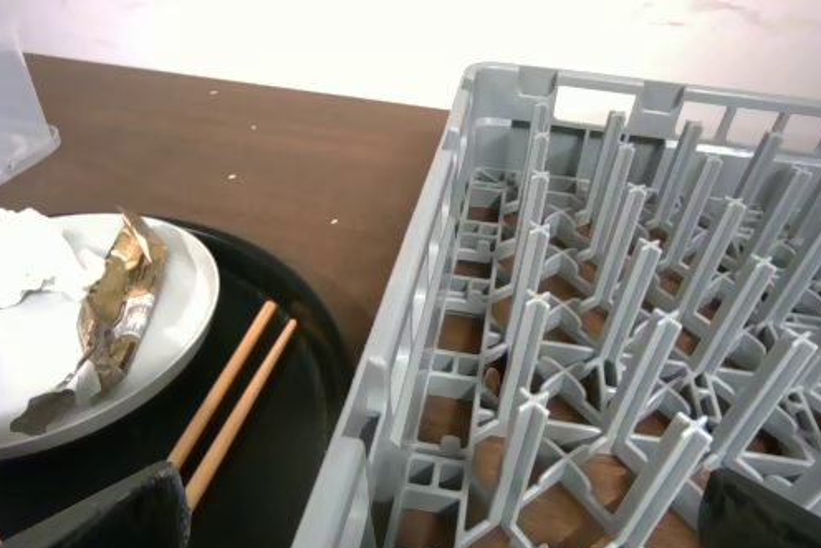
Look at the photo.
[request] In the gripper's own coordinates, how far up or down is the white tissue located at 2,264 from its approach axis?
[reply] down by 3.6 cm
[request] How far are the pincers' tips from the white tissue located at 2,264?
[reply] 32.3 cm
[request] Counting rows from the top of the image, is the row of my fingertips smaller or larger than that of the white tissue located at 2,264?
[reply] larger
